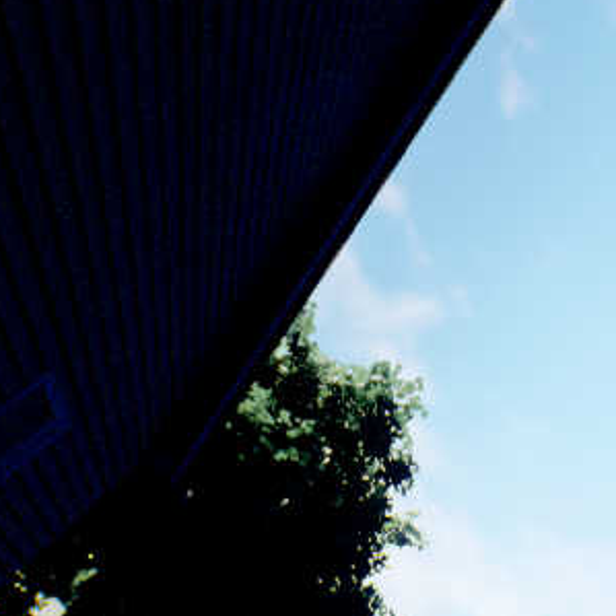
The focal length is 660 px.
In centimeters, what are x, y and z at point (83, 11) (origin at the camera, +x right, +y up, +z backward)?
(-106, 144, -327)

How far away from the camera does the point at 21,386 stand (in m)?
5.03

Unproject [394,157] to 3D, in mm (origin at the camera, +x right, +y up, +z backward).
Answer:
(906, 1558, -6650)

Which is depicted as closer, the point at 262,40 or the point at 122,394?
the point at 262,40

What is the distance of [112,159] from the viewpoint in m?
4.15

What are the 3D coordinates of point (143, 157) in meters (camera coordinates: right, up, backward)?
(-1.04, 0.98, -4.36)

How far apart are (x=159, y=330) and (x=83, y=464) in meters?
1.68

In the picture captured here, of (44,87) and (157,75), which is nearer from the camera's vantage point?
(44,87)

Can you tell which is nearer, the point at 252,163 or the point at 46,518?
the point at 252,163

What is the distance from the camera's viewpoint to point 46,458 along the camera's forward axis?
6.09m

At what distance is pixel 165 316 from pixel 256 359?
1.72 metres

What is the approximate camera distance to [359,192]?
6692 millimetres

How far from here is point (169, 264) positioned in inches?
218

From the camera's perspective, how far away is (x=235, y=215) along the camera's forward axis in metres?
5.86

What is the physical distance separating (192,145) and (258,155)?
0.90m

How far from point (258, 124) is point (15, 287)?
2110 mm

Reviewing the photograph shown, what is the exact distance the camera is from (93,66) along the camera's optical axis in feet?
11.7

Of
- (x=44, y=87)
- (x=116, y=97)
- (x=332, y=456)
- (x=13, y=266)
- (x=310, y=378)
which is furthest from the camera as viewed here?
(x=332, y=456)

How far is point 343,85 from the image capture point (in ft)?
19.1

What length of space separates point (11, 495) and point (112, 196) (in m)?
3.10

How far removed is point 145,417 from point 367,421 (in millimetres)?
37708

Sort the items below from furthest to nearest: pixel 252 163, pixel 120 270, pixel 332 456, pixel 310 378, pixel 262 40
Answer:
pixel 332 456, pixel 310 378, pixel 252 163, pixel 120 270, pixel 262 40

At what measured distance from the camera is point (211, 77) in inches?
171
